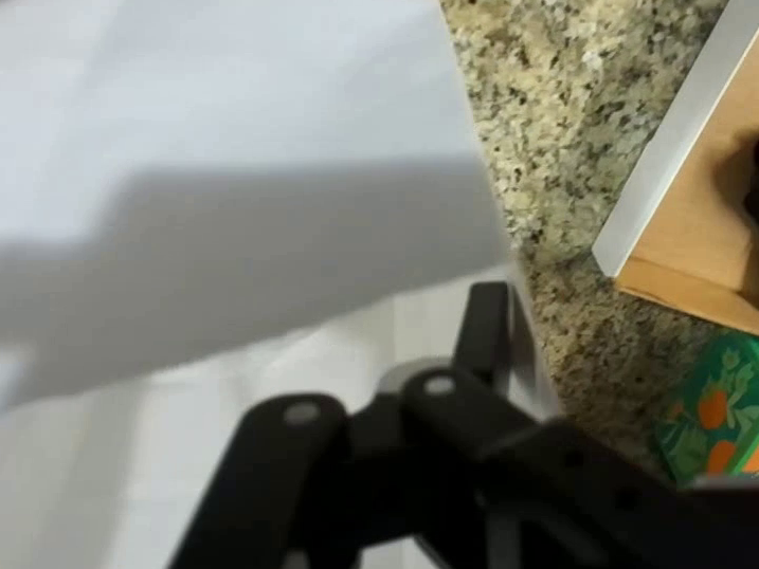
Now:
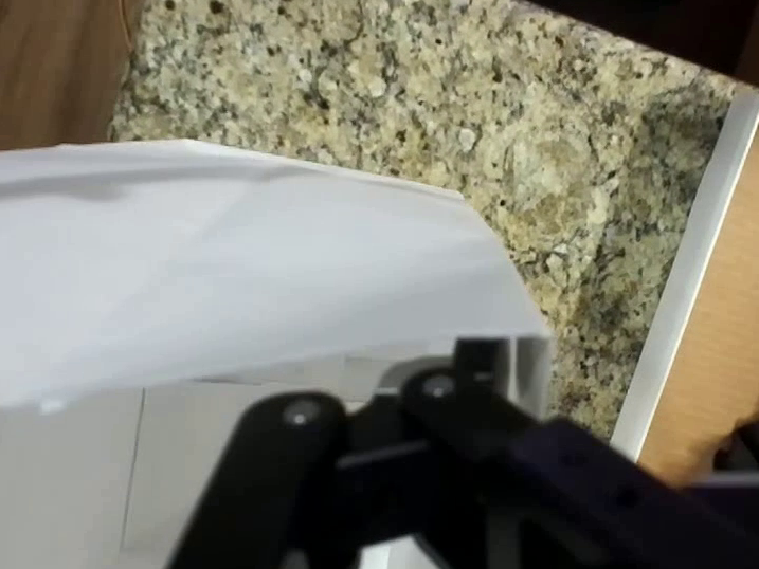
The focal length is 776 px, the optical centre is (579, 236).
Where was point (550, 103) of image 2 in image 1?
out of view
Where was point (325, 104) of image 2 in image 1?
out of view
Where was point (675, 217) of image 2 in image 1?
out of view
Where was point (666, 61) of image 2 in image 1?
out of view
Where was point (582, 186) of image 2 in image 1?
out of view
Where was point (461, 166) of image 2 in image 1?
out of view
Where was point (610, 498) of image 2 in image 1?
on the gripper
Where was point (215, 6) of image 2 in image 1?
out of view
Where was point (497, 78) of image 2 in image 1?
out of view
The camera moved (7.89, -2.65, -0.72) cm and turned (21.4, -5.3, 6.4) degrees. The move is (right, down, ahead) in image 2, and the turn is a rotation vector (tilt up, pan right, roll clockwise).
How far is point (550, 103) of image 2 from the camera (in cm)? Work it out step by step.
In image 1: out of view, so can't triangulate
Depth ≈ 44.3 cm
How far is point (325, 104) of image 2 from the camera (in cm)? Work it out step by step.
In image 1: out of view, so can't triangulate
Depth ≈ 41.7 cm
